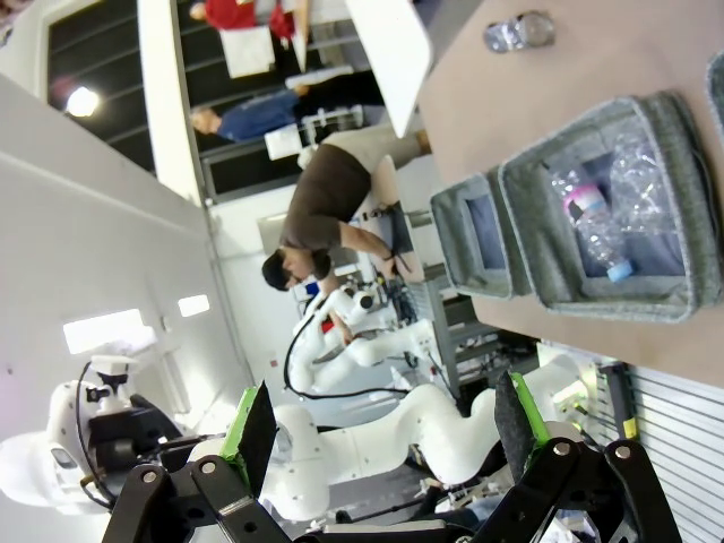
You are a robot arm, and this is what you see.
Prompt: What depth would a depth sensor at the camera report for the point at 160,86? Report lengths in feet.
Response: Roughly 17.3 feet from the viewpoint.

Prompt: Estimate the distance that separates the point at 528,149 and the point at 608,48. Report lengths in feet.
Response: Roughly 0.6 feet.

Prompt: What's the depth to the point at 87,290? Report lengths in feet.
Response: Somewhere near 7.5 feet.

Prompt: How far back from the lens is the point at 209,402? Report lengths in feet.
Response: Depth: 13.0 feet.

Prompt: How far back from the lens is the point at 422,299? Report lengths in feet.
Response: I'd estimate 6.7 feet.

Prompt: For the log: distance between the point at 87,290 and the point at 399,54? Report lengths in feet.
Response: That's roughly 7.6 feet.

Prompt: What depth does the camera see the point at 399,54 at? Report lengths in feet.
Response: It's about 4.4 feet away.

